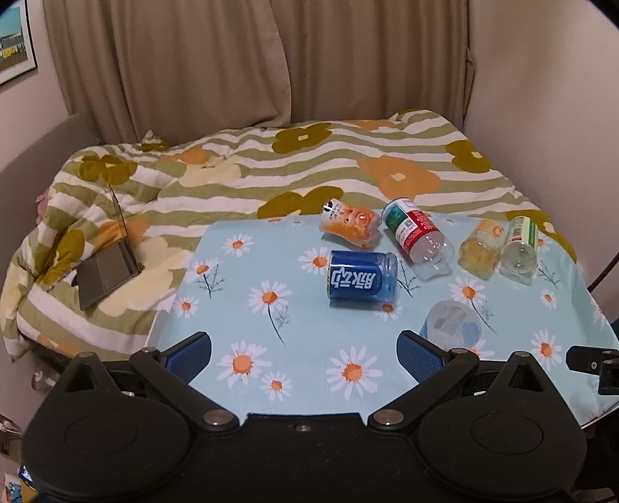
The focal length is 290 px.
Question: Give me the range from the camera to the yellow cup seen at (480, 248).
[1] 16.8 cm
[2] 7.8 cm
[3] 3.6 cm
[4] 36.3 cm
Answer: 4

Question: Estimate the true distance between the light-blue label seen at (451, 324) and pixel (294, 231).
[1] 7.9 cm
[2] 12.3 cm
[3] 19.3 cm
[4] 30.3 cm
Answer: 4

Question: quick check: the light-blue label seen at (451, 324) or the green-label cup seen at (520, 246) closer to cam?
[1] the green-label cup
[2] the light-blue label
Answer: 2

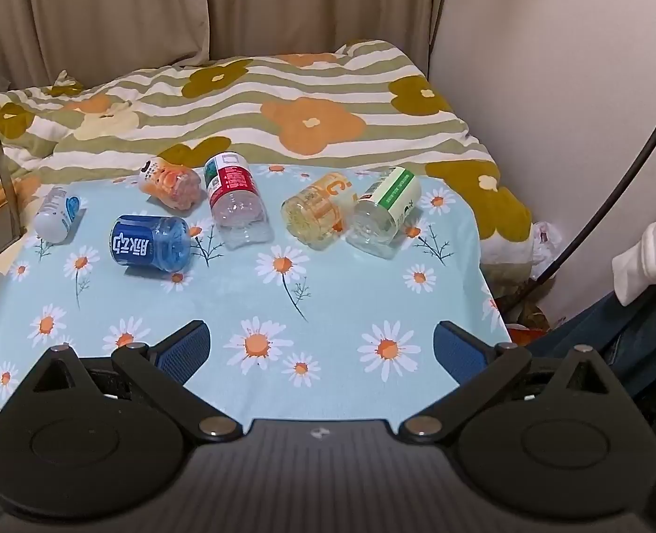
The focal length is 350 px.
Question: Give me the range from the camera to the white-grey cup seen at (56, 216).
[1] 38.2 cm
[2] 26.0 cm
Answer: 1

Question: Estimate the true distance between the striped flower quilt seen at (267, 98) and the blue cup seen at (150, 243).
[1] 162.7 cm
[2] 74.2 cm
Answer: 2

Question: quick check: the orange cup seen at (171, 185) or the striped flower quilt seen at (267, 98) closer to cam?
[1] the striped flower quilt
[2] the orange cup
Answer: 2

